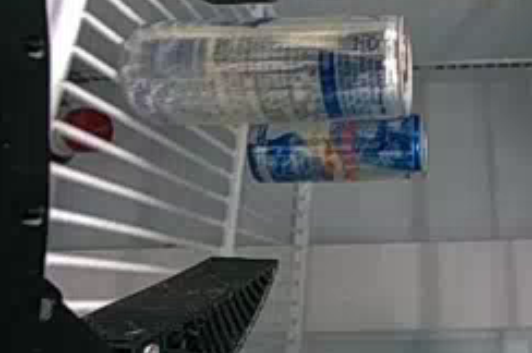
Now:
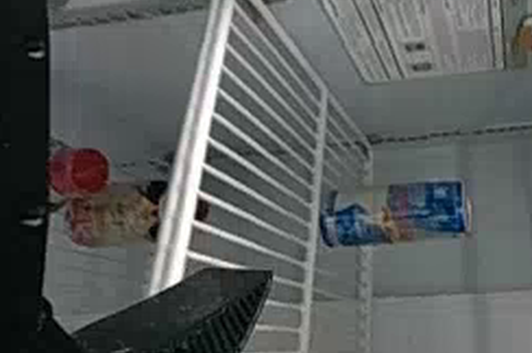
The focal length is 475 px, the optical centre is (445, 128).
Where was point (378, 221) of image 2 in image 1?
[318, 154]
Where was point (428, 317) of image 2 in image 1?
[370, 266]
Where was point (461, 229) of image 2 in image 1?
[416, 168]
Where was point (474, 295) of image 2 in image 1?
[422, 244]
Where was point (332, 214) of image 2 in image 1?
[263, 143]
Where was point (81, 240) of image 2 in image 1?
out of view
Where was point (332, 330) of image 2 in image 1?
hidden
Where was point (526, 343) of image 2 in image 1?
[476, 296]
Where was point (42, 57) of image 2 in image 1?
on the gripper
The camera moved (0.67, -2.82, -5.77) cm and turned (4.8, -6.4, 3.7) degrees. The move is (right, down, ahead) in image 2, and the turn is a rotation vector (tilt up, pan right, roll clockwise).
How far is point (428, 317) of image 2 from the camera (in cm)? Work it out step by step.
Same point in image 1: (370, 266)
Lens distortion: small
With the camera's turn undone = (370, 266) rotated by (-4.8, 6.4, -3.7) degrees = (433, 312)
Disparity in x = 433 − 428 = 5 px, too small to triangulate
Depth ≈ 52.7 cm
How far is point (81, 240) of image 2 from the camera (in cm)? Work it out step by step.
Same point in image 1: out of view, so can't triangulate
Depth ≈ 47.6 cm
